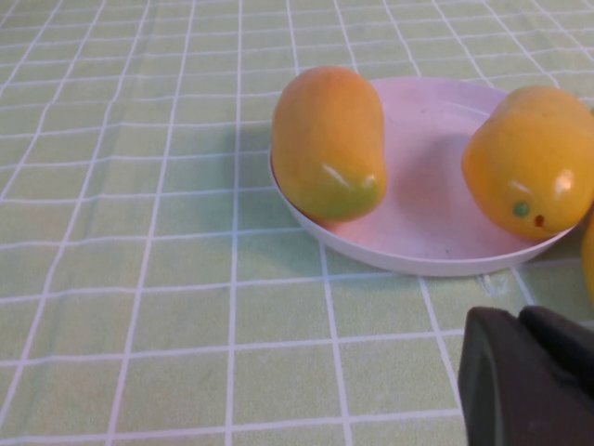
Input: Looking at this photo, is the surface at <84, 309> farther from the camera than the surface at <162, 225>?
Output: No
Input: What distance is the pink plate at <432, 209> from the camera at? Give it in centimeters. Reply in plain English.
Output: The depth is 32.7 cm.
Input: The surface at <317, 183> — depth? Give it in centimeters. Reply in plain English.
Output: Approximately 28.0 cm.
